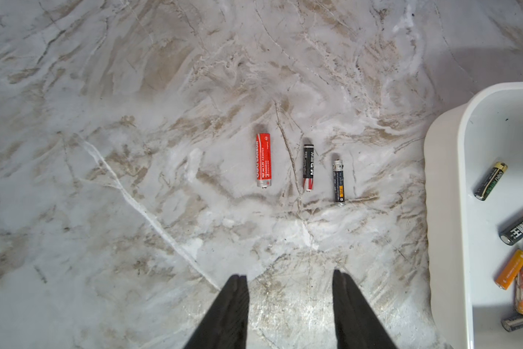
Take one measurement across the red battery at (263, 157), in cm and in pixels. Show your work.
True size ≈ 4.8 cm
Edges: (263, 133), (264, 187)
Size in the image = √((264 − 263)² + (187 − 133)²) = 54 px
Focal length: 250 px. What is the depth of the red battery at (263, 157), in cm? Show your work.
Depth = focal length × true size / size in the image = 250 × 4.8 / 54 = 22.2 cm
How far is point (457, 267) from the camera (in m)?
0.204
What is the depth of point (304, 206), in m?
0.250
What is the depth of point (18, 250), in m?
0.221
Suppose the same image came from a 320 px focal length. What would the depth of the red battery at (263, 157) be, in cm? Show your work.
Depth = focal length × true size / size in the image = 320 × 4.8 / 54 = 28.4 cm
